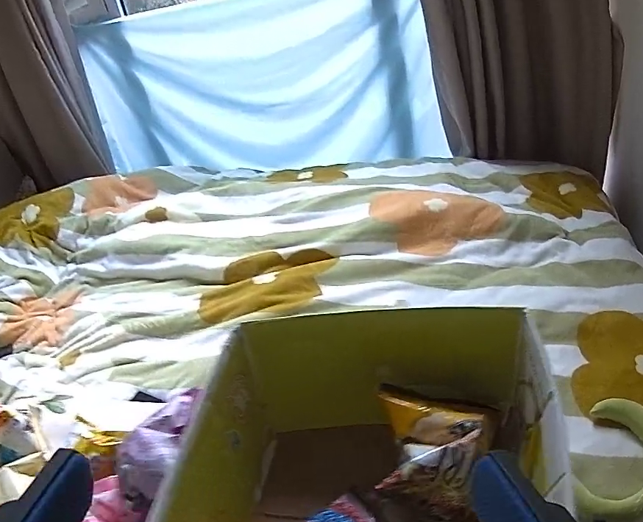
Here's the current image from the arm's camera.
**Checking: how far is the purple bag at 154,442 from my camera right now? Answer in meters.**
0.340

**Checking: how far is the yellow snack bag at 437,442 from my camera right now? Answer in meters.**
0.318

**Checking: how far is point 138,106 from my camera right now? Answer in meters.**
1.579

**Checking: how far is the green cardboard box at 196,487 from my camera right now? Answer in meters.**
0.285

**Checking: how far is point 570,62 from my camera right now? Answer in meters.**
1.108

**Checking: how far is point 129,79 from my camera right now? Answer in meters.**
1.511

